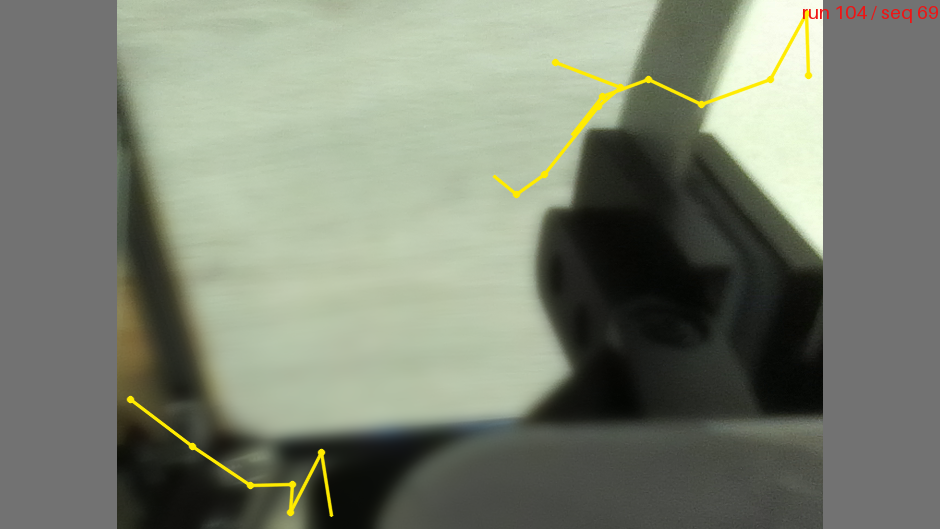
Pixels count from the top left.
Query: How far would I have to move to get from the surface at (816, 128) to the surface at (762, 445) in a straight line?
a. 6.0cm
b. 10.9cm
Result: b
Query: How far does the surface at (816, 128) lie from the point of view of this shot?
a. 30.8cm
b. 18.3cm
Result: b
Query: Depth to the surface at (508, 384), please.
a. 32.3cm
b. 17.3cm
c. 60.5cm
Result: c
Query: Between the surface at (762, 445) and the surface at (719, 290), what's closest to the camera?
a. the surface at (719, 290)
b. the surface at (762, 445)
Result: b
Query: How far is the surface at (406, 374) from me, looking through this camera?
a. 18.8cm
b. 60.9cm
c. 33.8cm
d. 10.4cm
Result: b
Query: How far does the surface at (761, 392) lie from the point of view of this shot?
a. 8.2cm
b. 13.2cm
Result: b
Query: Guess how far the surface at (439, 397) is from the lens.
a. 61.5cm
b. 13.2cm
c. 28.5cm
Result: a
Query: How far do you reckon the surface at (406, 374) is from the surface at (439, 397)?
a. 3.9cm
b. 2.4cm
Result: b
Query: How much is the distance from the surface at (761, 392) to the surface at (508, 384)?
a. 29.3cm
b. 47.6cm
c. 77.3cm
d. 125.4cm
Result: b
